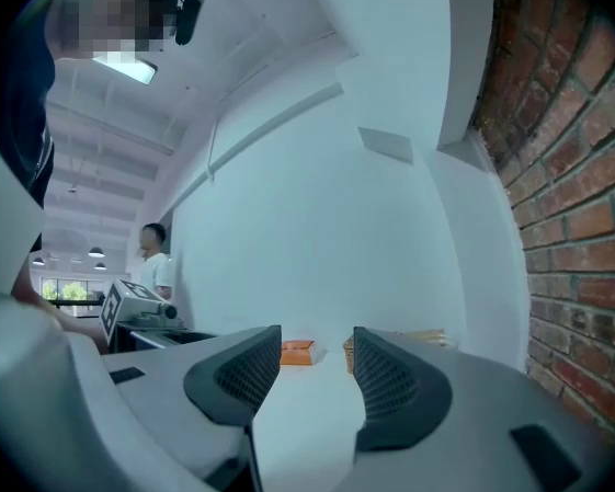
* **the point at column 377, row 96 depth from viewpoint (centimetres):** 50.0
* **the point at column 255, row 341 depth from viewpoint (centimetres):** 8.2
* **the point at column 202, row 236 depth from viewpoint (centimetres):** 128.0
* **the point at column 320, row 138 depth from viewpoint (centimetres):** 78.7
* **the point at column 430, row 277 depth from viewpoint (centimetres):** 49.0
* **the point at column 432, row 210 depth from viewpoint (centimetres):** 47.4
